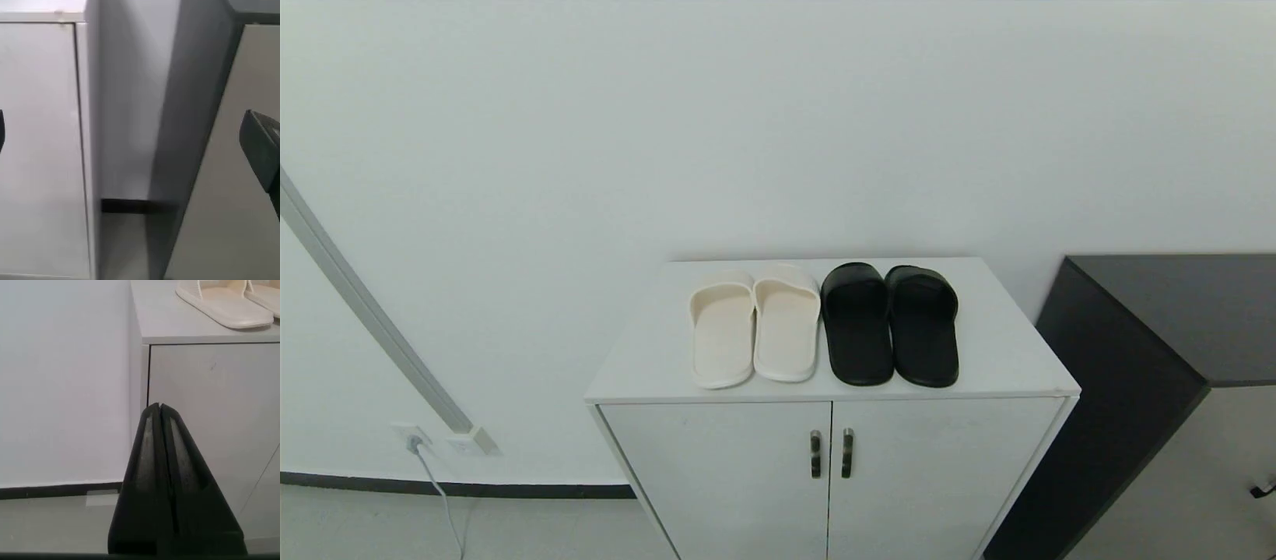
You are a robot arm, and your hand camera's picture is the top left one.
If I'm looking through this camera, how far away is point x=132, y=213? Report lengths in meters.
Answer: ~1.066 m.
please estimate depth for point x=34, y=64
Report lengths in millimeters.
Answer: ~392 mm.
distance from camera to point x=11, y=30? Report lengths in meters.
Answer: ~0.356 m.
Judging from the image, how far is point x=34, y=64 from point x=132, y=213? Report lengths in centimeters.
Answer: ~76.4 cm.
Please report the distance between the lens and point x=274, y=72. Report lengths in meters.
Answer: ~0.386 m.
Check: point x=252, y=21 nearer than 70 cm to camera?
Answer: Yes.
